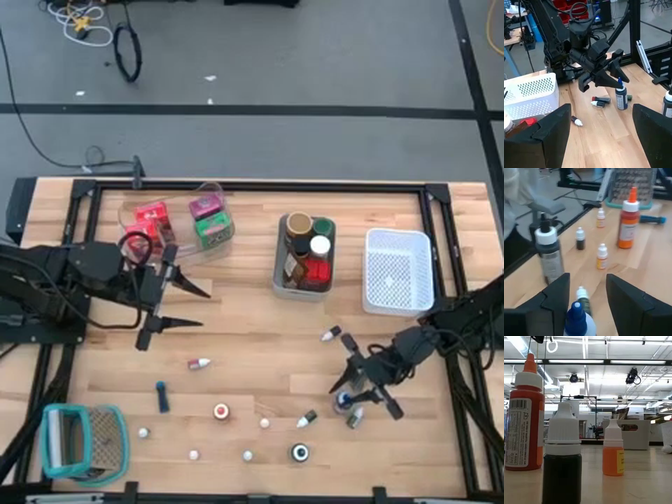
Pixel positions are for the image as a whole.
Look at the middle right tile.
Calculate the gripper-frame translation, excluding approach, that aligns the gripper with the small blue-capped bottle at pixel (578, 319). (Unit: inches) That's 0.4 inches left and 0.5 inches down.
